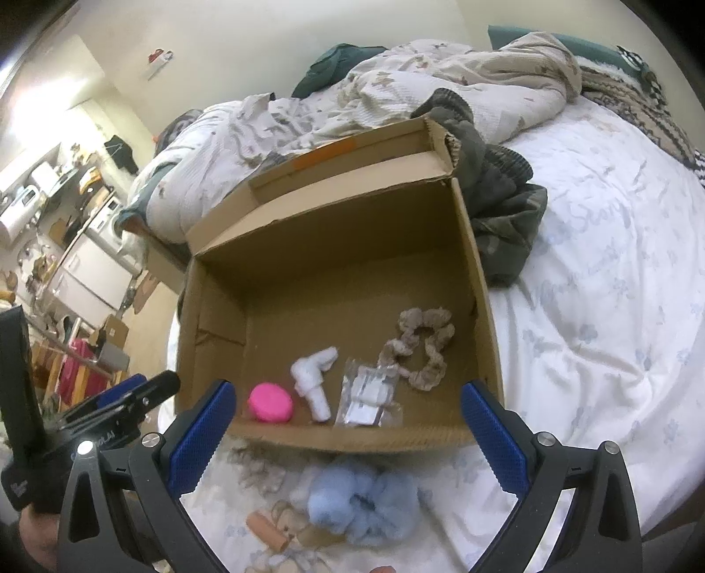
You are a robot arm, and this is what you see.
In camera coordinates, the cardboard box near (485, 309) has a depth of 6 inches.
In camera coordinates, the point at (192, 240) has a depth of 11 inches.
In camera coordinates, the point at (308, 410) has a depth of 11 inches.
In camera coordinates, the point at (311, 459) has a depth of 9 inches.
